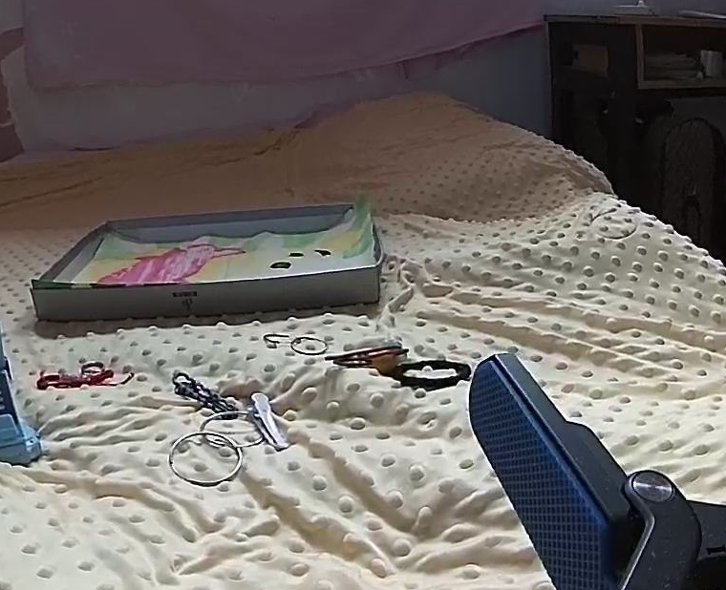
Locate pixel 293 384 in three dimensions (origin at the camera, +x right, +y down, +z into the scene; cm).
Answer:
(-4.7, 6.4, 41.5)

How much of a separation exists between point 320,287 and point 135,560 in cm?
31.8

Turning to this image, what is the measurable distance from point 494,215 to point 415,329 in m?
0.37

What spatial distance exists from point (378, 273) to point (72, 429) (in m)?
0.30

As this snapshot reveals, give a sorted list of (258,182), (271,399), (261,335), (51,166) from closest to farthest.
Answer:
(271,399)
(261,335)
(258,182)
(51,166)

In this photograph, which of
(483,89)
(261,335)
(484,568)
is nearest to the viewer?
(484,568)

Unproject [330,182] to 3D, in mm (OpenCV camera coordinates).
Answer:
(-58, -202, 1050)

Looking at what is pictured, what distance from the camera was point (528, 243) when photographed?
56.9 centimetres

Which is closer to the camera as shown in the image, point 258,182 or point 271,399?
point 271,399

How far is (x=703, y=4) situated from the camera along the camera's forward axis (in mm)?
1394

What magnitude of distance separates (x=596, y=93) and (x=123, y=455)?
1.27m

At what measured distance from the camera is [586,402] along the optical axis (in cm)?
36.9

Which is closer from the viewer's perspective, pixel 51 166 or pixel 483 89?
pixel 51 166

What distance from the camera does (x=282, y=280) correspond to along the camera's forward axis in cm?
52.6

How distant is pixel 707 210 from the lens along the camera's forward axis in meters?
1.15

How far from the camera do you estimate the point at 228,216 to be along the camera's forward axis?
2.441ft

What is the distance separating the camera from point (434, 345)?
479mm

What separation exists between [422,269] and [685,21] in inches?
37.57

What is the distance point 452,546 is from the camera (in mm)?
289

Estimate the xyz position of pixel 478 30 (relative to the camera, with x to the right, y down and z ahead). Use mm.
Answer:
(308, -624, 1319)

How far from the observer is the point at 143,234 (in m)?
0.74

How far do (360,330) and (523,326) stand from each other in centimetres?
13.5

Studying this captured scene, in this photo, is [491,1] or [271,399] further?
[491,1]
